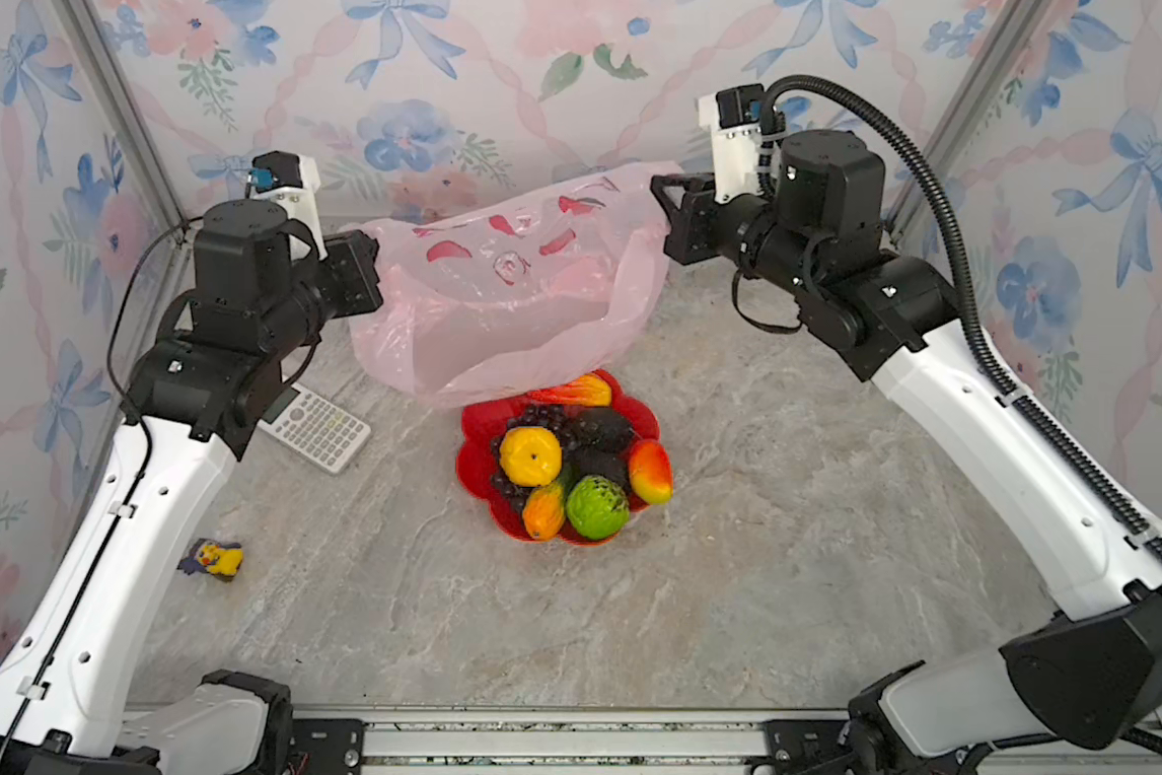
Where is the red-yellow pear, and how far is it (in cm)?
(650, 468), 88.0 cm
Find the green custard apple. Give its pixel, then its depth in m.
(595, 506), 0.830 m
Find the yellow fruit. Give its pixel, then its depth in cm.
(530, 455), 86.6 cm
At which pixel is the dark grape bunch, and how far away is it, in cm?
(556, 417), 97.3 cm
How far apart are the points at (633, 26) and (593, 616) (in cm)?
75.1
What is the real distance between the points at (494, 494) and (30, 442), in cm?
55.0
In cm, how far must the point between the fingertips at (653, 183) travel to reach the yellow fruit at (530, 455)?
34.0
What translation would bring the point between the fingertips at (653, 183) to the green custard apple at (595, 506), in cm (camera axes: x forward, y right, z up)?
9.8, -4.3, -33.9
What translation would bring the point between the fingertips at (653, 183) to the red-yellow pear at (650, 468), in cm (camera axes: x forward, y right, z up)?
14.9, 2.8, -30.8
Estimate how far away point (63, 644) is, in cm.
40.3
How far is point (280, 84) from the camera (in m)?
1.091
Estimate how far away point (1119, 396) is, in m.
0.841
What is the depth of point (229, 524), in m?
0.917
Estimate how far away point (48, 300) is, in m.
0.918
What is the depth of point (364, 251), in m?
0.633
